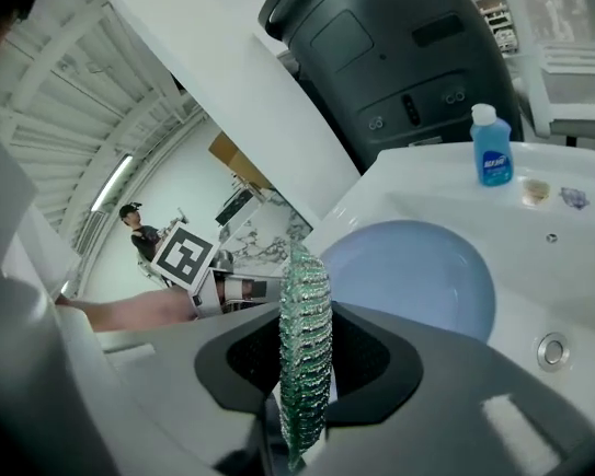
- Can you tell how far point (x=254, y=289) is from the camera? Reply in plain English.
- From the viewpoint of this photo, point (x=254, y=289) is 198 mm away.
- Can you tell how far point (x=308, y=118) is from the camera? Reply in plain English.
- From the viewpoint of this photo, point (x=308, y=118) is 433 mm away.
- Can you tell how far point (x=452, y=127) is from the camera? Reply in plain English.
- From the viewpoint of this photo, point (x=452, y=127) is 254 mm away.
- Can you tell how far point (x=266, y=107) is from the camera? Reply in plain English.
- From the viewpoint of this photo, point (x=266, y=107) is 384 mm away.
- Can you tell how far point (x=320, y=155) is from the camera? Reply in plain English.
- From the viewpoint of this photo, point (x=320, y=155) is 486 mm away.
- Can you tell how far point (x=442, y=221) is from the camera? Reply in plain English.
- From the viewpoint of this photo, point (x=442, y=221) is 218 mm away.
